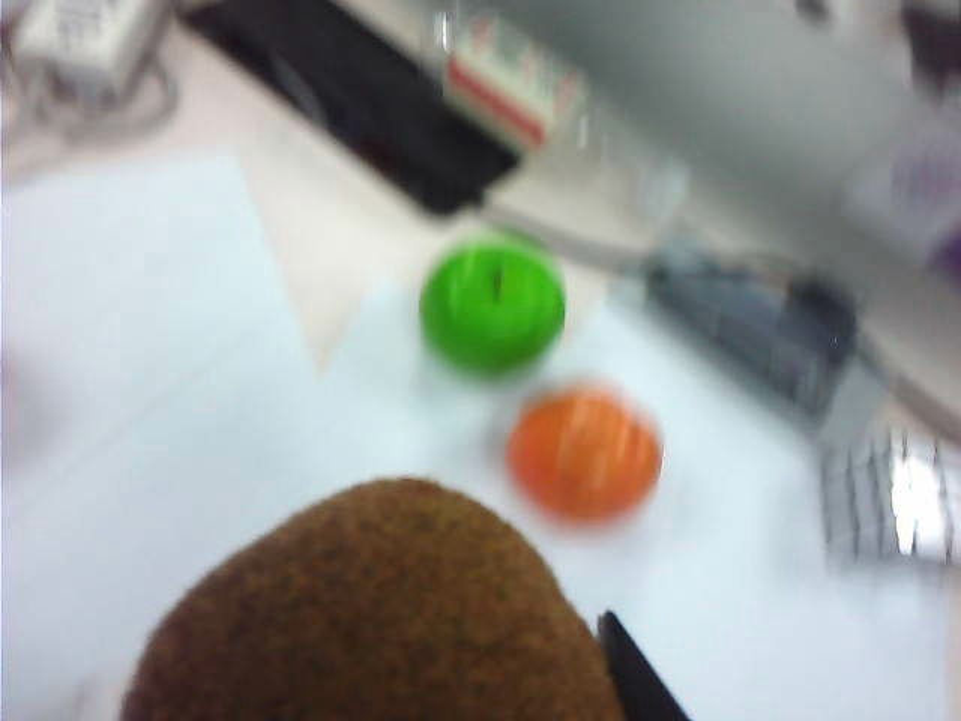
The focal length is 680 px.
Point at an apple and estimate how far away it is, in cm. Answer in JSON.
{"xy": [491, 299], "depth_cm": 35.1}
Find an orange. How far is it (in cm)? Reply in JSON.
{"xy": [581, 454], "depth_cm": 31.2}
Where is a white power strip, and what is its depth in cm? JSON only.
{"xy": [92, 44], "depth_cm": 42.2}
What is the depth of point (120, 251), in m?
0.402
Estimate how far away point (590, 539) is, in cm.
37.0
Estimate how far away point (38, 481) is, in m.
0.331
